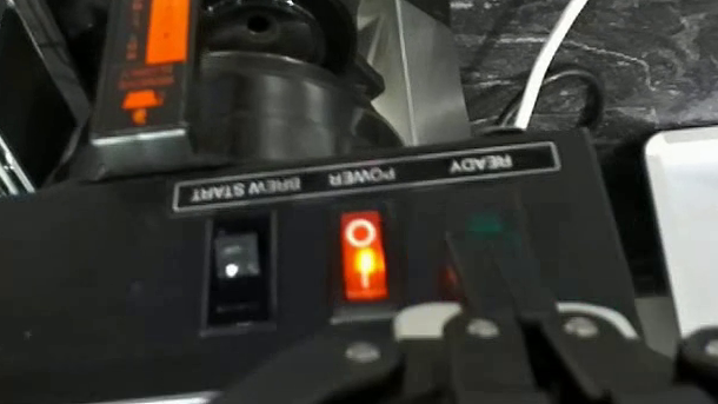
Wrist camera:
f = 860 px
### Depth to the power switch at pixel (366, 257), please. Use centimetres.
19.4 cm.

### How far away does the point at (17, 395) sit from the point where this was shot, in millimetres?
181 mm.

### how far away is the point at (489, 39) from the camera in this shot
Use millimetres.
667 mm.

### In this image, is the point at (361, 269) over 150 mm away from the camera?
Yes.

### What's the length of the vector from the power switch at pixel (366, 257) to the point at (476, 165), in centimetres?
3.7 cm.

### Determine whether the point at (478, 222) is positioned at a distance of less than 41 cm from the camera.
Yes.

